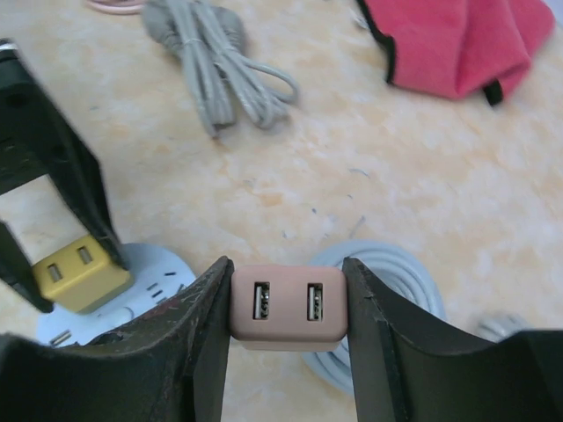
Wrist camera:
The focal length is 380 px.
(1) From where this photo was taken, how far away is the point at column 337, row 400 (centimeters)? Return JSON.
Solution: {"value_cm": 26.3}
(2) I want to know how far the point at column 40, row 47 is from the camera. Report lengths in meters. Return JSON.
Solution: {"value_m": 0.411}
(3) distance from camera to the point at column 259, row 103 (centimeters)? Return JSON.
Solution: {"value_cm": 34.7}
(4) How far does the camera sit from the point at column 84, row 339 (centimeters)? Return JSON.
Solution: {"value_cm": 25.2}
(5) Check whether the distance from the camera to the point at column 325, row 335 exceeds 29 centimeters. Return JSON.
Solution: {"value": false}
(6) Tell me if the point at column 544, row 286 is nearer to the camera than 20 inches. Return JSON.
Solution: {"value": true}
